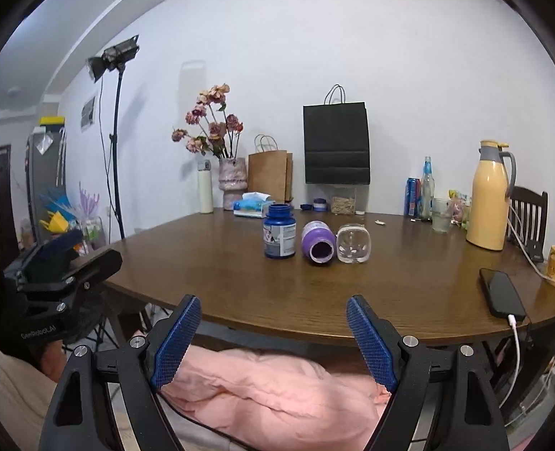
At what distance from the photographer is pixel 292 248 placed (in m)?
0.42

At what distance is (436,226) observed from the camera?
0.58 metres

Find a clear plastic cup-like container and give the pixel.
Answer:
(353, 243)

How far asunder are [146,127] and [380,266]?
1484 mm

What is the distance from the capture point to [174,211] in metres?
1.22

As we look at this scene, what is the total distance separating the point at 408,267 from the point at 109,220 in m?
2.02

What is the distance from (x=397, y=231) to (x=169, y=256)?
62.0 cm

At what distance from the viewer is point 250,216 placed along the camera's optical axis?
806mm

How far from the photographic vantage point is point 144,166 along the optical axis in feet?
4.01

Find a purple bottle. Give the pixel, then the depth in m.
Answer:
[318,243], 0.383 m

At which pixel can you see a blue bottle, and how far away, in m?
[280, 231], 0.404 m

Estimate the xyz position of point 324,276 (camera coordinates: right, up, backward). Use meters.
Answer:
(0.076, -0.081, -0.342)

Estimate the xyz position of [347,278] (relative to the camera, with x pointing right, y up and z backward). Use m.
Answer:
(0.111, -0.084, -0.332)

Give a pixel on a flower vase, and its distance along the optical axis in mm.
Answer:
[233,183], 941 mm

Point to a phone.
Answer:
(502, 292)

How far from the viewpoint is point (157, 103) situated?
1091mm

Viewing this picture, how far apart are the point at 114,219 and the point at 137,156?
609mm

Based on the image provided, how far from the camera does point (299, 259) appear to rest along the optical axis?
1.357 feet

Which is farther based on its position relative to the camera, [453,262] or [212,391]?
[453,262]

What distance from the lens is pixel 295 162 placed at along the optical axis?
0.95 meters

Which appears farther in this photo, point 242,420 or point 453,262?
point 453,262

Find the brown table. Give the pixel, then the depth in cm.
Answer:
(403, 280), 31.1 cm

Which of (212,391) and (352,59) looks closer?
(212,391)
